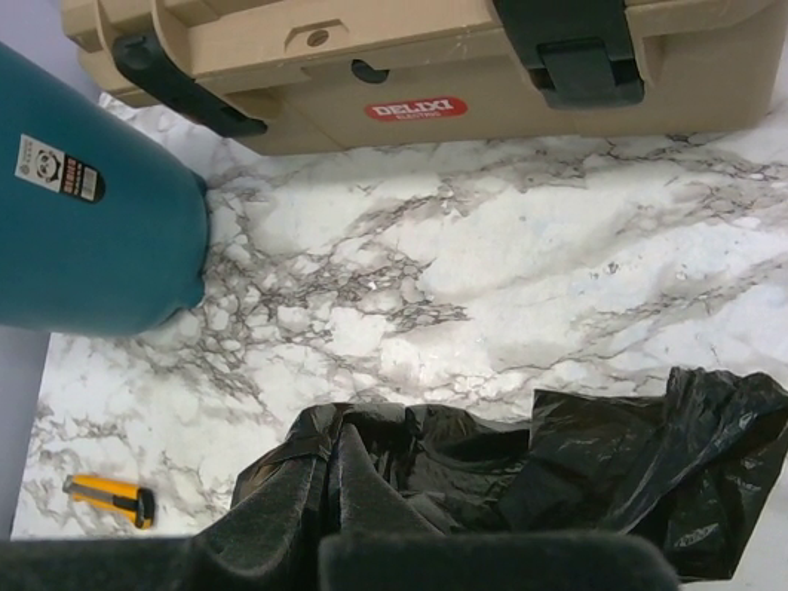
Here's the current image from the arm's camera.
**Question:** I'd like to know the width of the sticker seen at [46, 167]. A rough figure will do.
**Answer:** approx. 0.03m

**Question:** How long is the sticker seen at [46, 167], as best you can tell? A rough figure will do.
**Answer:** approx. 0.07m

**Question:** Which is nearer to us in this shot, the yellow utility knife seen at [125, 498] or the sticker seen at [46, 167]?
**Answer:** the sticker

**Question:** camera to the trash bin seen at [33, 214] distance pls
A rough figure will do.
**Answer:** approx. 0.42m

